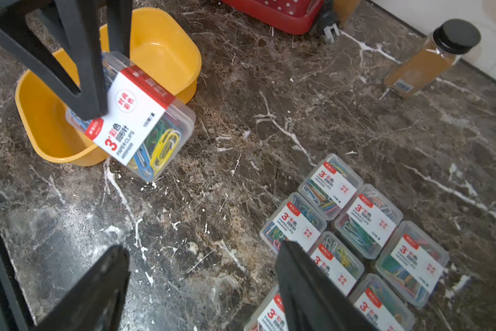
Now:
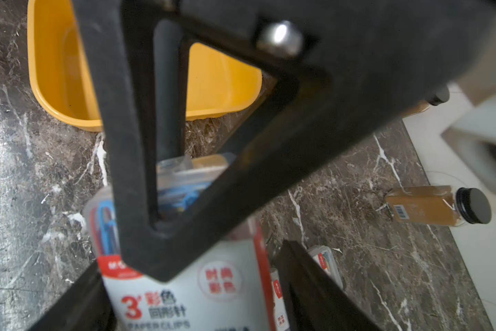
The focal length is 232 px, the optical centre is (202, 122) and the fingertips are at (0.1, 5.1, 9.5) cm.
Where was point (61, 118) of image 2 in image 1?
[66, 160]
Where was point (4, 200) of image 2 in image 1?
[58, 240]
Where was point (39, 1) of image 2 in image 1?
[22, 94]
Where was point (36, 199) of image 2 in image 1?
[78, 229]
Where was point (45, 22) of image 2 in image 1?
[33, 106]
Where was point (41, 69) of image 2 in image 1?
[39, 137]
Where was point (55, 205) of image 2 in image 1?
[93, 227]
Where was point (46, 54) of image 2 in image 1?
[42, 127]
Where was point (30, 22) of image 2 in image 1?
[20, 110]
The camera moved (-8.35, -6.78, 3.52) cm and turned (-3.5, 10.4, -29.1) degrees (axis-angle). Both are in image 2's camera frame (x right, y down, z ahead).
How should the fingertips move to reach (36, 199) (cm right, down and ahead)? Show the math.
Same point in image 1: (78, 229)
Lens distortion: small
Corrected for the turn = (78, 229) rotated by (3.5, -10.4, 29.1) degrees = (-18, 133)
Parallax in y = 133 - 199 = -66 px
Pixels from centre = 133 - 122 = 11 px
Depth = (focal length * move down - pixels from centre * move ahead) / parallax = (232 * (-6.78) - 11 * 3.52) / (-66) = (-1572.96 - 38.72) / (-66) = -1611.68 / (-66) = 24.4 cm
Right of the camera ≈ -17.6 cm
Down from the camera ≈ 7.5 cm
Offset = (right, down, depth) - fingertips = (-17.6, 7.5, 24.4) - (0.1, 5.1, 9.5) = (-17.7, 2.4, 14.9) cm
Between the fingers? no
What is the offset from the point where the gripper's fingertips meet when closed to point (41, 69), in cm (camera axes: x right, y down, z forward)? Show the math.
Same point in image 1: (39, 137)
Lens distortion: small
Corrected for the turn = (39, 137) rotated by (3.5, -10.4, 29.1) degrees = (-14, 18)
Parallax in x = -14 - 41 = -55 px
Pixels from centre = -14 - 202 = -216 px
Depth = (focal length * move right - pixels from centre * move ahead) / parallax = (232 * (-8.35) - (-216) * 3.52) / (-55) = (-1937.2 - (-760.32)) / (-55) = -1176.88 / (-55) = 21.4 cm
Right of the camera ≈ -15.0 cm
Down from the camera ≈ -4.6 cm
Offset = (right, down, depth) - fingertips = (-15.0, -4.6, 21.4) - (0.1, 5.1, 9.5) = (-15.1, -9.7, 11.9) cm
Between the fingers? no
